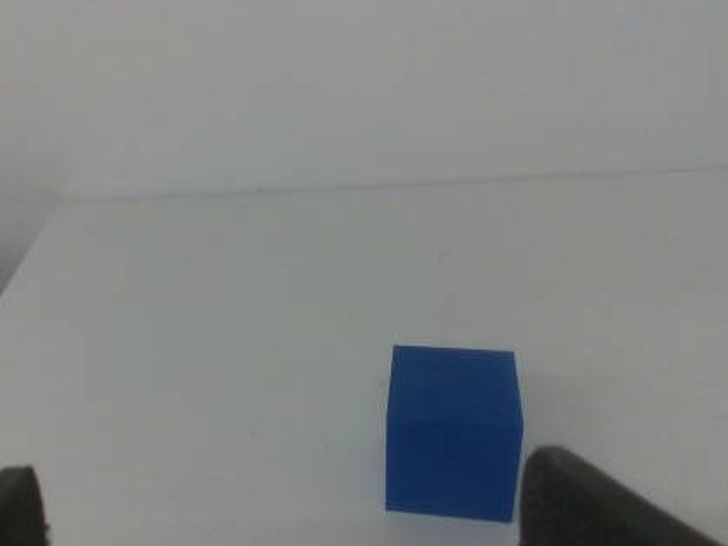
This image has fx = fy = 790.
<question>To pick up the blue cube at (452, 432), how wide is it across? Report lengths in centimeters. No need to be exact. Return JSON.</question>
<answer>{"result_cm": 5}</answer>
<question>Camera-to-blue cube at (452, 432) range? Report lengths in centimeters. No need to be exact. Return JSON.</question>
<answer>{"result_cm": 30}</answer>
